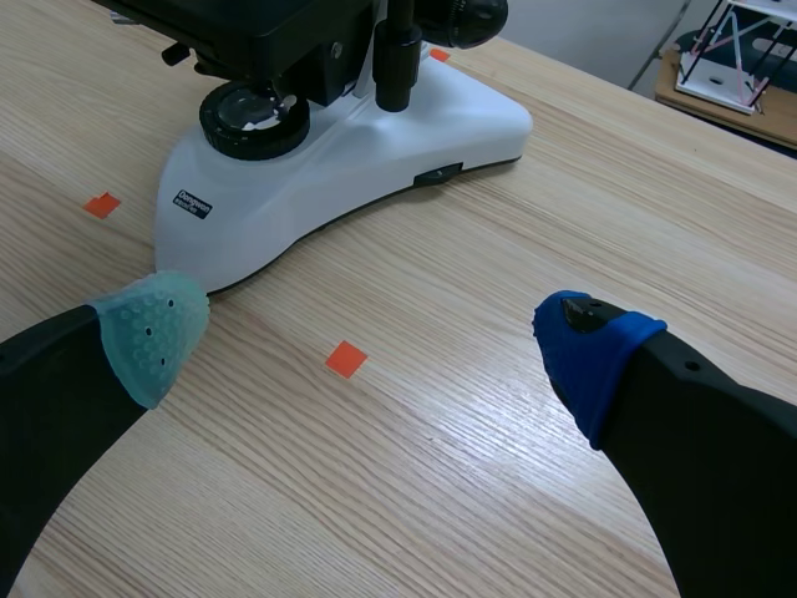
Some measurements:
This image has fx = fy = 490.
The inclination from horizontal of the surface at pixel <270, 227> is 85°.
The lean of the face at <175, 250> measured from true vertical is 27°.
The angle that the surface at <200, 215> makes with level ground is 19°.
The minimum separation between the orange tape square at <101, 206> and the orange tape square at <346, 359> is 20 centimeters.
